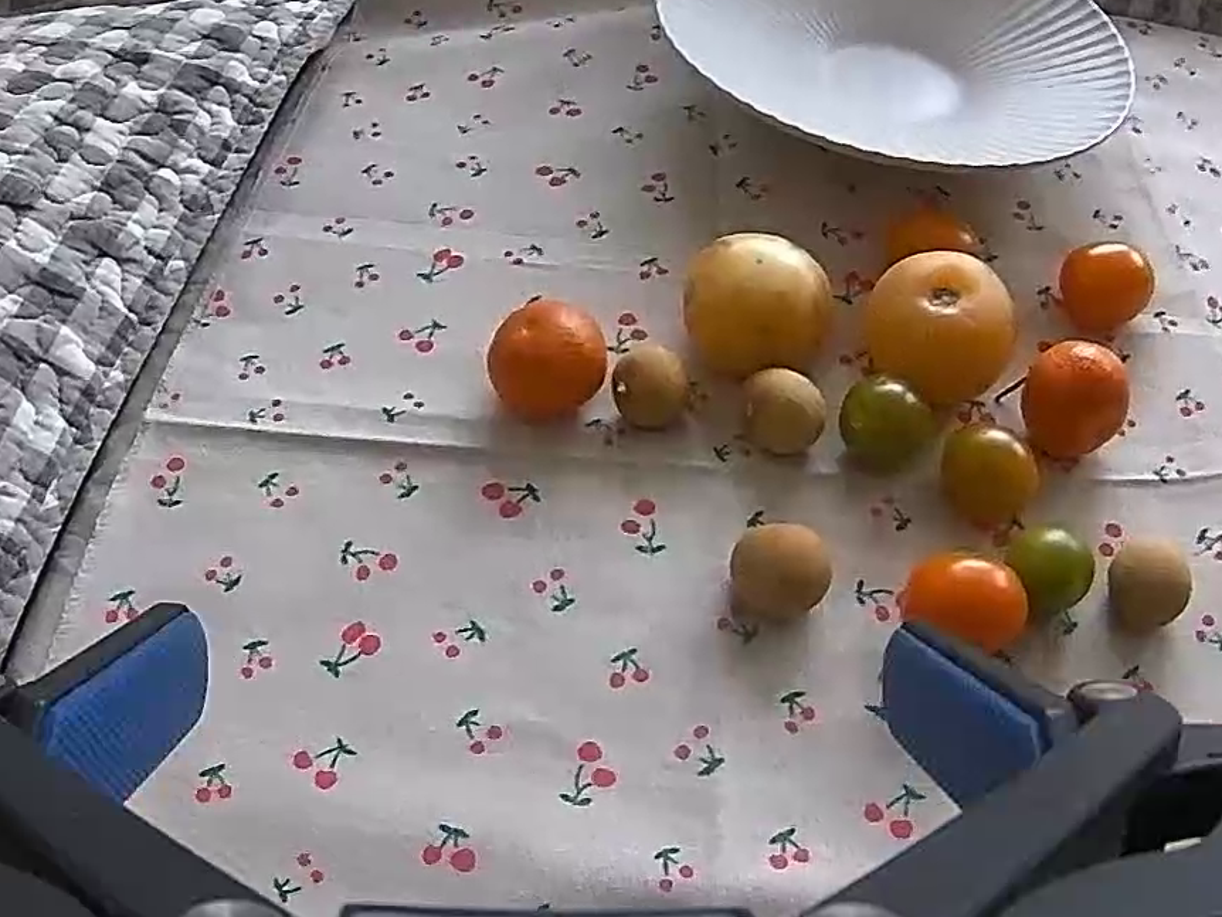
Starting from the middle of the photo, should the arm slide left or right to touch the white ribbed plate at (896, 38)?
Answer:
Right
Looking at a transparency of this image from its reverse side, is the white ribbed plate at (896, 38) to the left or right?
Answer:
Left
